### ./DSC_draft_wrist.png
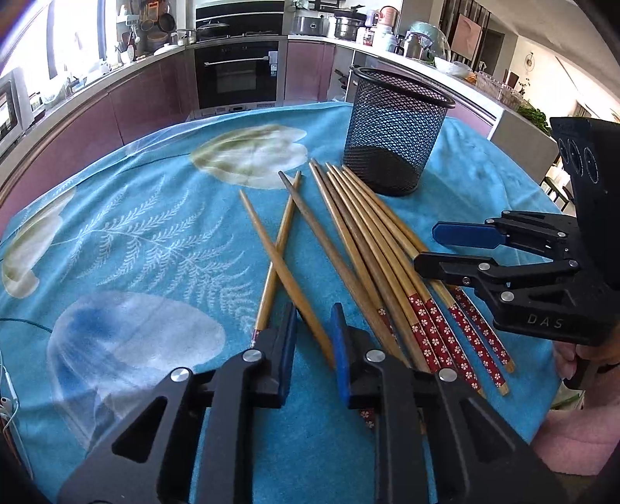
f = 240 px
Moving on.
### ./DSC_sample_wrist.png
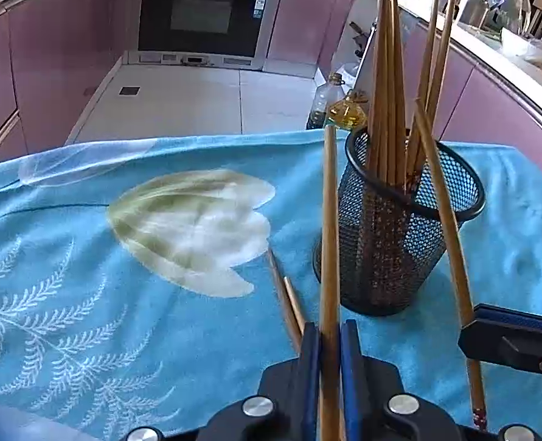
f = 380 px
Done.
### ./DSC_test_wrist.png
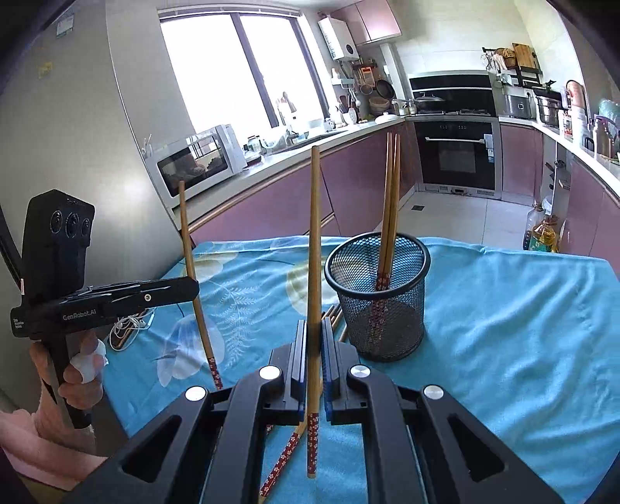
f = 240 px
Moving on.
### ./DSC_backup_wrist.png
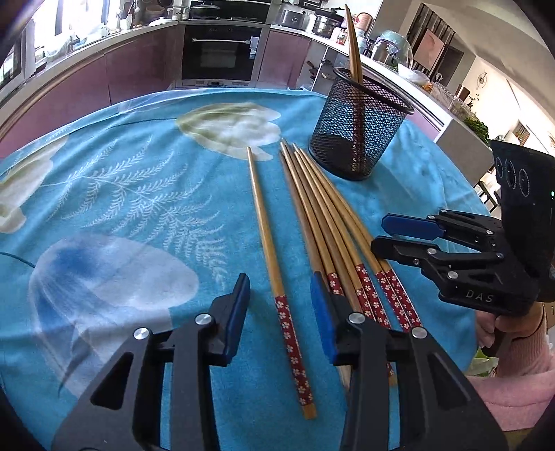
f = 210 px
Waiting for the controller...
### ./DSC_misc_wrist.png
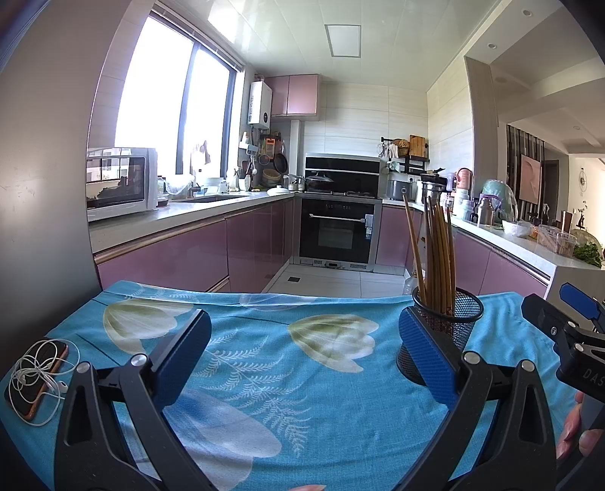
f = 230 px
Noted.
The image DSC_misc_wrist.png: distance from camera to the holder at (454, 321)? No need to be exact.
Somewhere near 7 in.

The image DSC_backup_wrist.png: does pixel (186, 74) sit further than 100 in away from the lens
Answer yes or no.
No.

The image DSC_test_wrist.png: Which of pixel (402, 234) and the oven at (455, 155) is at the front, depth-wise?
Pixel (402, 234), I think.

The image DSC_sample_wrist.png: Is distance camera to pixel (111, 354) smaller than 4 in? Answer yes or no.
No.

